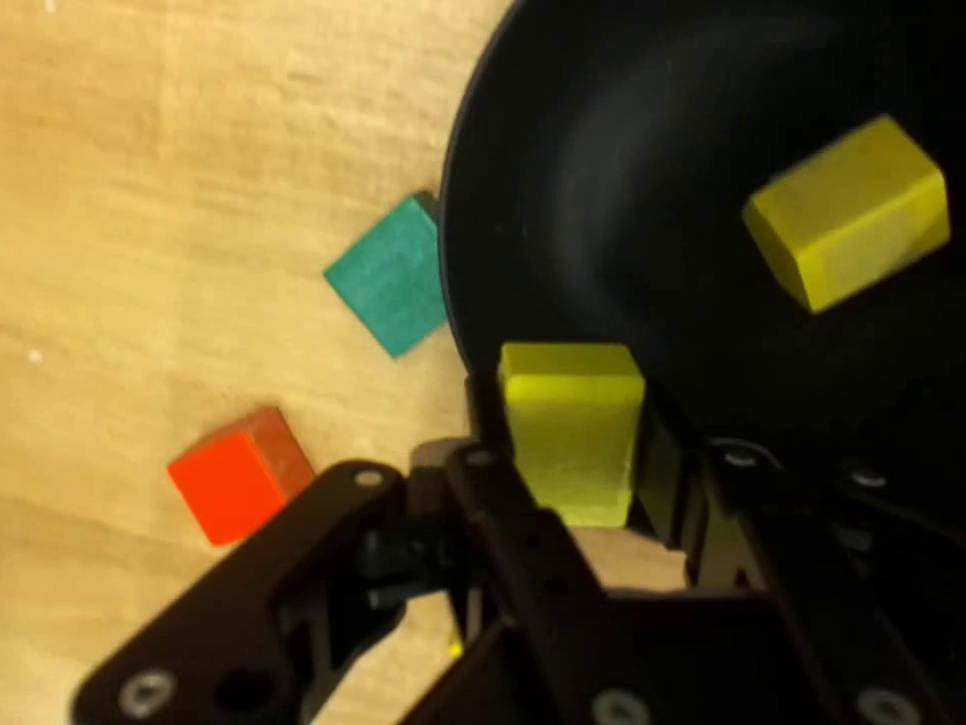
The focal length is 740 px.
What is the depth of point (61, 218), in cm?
27.6
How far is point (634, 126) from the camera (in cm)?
23.3
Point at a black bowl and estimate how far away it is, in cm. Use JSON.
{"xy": [490, 202], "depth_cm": 20.9}
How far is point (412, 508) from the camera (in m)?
0.121
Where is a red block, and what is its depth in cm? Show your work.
Location: (227, 489)
Edges: (189, 509), (298, 443)
Size in pixels = √((298 - 189)² + (509 - 443)²) = 127 px
Real size ≈ 4.5 cm
Depth = focal length × real size / size in pixels = 740 × 4.5 / 127 = 26.2 cm
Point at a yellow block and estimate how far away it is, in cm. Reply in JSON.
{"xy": [571, 433], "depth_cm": 15.4}
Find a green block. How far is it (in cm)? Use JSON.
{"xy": [390, 283], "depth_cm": 23.4}
